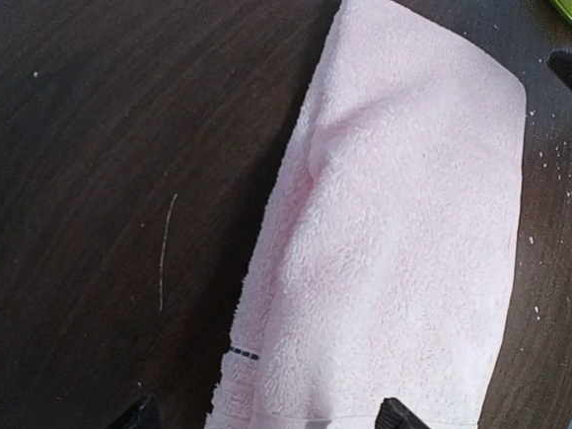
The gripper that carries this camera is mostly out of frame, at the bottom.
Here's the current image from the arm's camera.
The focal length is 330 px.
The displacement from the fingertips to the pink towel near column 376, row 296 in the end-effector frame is 4.6 centimetres right, 1.1 centimetres up and 5.3 centimetres forward.
